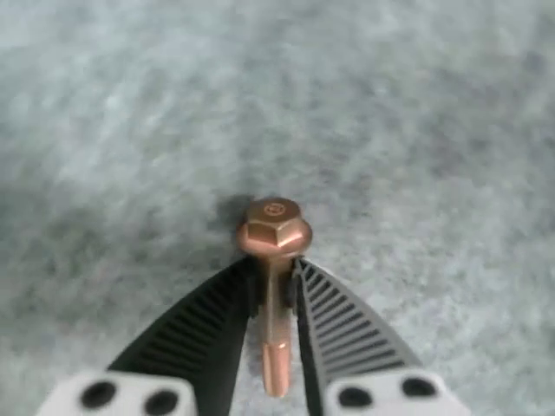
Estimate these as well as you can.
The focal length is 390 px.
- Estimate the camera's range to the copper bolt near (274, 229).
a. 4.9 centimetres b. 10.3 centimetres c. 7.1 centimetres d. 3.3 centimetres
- b.
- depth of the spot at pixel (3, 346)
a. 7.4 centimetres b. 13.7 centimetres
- b.
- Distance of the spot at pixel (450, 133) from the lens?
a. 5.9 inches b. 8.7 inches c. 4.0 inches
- c.
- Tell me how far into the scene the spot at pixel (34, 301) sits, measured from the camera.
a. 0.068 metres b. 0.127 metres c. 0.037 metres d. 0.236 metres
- b.
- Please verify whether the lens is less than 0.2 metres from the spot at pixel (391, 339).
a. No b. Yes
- b.
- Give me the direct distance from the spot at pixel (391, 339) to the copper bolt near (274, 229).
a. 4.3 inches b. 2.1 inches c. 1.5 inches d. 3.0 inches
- c.
